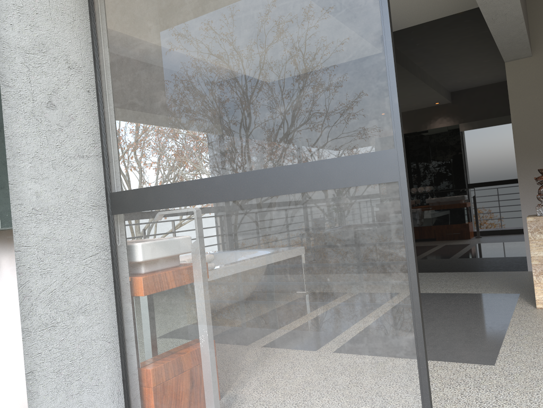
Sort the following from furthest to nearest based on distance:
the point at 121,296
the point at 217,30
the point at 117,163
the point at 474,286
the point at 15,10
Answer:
1. the point at 474,286
2. the point at 217,30
3. the point at 117,163
4. the point at 121,296
5. the point at 15,10

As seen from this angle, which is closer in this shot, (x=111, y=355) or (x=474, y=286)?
(x=111, y=355)

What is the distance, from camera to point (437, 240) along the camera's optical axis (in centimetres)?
565

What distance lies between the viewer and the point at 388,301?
2169 millimetres

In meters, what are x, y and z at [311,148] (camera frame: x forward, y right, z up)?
(2.53, 0.22, 0.27)

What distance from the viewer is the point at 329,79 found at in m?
3.43

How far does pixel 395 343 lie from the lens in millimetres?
2627

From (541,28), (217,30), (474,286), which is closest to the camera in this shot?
(217,30)

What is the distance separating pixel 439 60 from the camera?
18.3 ft

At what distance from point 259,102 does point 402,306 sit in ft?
5.38

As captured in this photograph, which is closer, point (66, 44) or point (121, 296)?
point (66, 44)

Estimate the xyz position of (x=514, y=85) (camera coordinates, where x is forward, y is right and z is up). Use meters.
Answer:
(5.17, 2.67, 1.25)

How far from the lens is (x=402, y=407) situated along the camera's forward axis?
323 centimetres

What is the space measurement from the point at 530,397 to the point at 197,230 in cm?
197

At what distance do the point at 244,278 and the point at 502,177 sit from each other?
16.0 feet

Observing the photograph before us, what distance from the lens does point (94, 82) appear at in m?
1.99

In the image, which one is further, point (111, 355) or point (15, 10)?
point (111, 355)

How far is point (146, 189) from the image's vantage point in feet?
6.12

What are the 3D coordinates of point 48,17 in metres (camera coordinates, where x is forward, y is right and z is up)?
(1.84, -0.87, 0.71)

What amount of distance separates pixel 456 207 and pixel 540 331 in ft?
8.70

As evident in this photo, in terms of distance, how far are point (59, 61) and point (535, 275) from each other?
3500 mm

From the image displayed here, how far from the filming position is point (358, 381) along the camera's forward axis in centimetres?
292

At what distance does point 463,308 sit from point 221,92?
2614 mm
